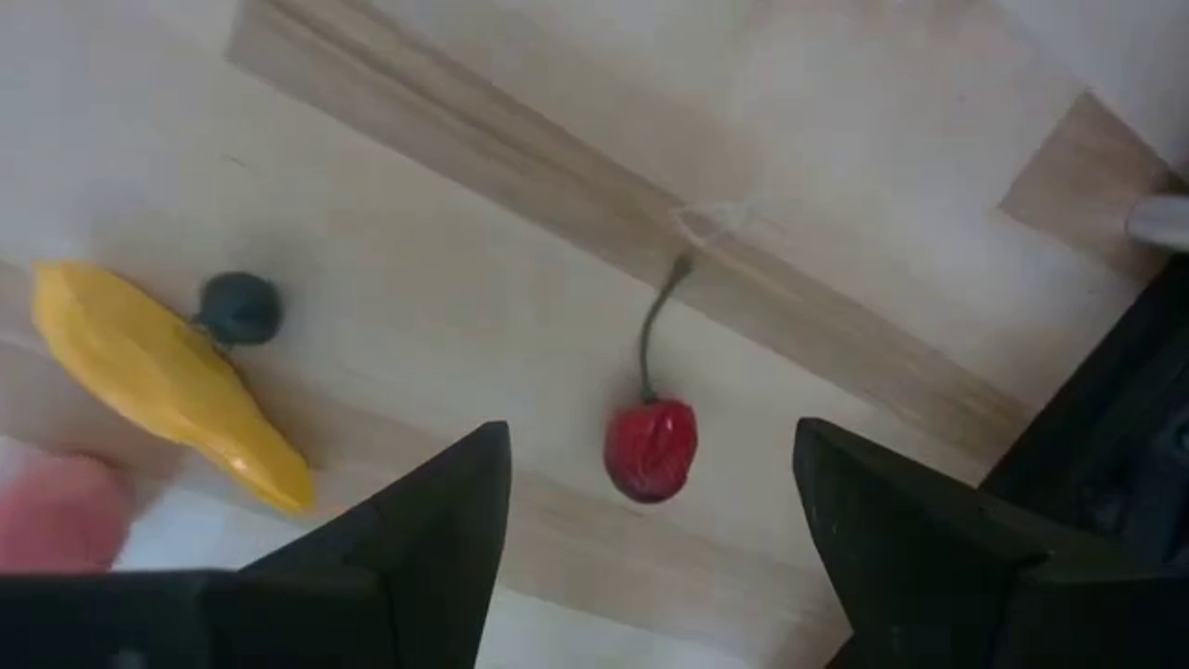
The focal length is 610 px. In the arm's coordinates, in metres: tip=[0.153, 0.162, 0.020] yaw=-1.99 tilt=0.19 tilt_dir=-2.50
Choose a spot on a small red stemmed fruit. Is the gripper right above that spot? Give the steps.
Small red stemmed fruit: at (651, 446)
Where the gripper would land: (616, 351)
Gap right in the image ≈ 0.005 m
Gap up in the image ≈ -0.016 m
Image right, in the arm's axes = (cos(yaw), sin(yaw)) = (cos(-1.99), sin(-1.99)) = (-0.407, -0.913)
Image up, in the arm's axes = (-sin(yaw), cos(yaw)) = (0.913, -0.407)
Move = gap right × image right + gap up × image up = 0.005 × (-0.407, -0.913) + (-0.016) × (0.913, -0.407) = (-0.017, 0.002) m
Target = tip + move = (0.153, 0.162) + (-0.017, 0.002) = (0.136, 0.164) m
Distance to move = √((-0.017)² + 0.002²) = 0.017 m
Lined up (within 0.02 m)? 0.017 < 0.02, so yes
